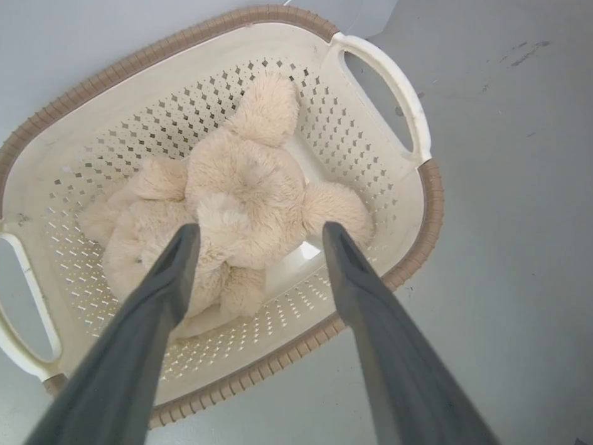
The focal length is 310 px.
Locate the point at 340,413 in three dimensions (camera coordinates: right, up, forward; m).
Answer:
(0.046, -0.204, 0.333)

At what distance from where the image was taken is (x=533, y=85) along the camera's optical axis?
0.408 metres

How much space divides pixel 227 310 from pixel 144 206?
4.88 inches

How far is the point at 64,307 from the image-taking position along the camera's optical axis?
0.723 feet

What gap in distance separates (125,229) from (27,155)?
0.092 meters

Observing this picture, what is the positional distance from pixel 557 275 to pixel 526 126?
0.609 ft

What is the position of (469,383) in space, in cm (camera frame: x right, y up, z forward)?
(18.6, -17.5, 34.4)

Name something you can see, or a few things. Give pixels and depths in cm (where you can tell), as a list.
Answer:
- plush laundry (243, 203)
- basket (61, 108): 21.4 cm

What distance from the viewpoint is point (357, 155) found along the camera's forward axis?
28.7cm

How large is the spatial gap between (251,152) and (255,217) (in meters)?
0.059

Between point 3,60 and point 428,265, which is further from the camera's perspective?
point 428,265

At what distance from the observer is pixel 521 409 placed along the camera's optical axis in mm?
341

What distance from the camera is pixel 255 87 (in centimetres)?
28.9

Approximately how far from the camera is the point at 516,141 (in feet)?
1.291

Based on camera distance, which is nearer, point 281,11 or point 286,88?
point 281,11

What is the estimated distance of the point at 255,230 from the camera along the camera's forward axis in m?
0.256

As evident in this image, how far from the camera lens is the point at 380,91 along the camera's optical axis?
0.396 metres

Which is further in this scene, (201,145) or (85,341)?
(201,145)
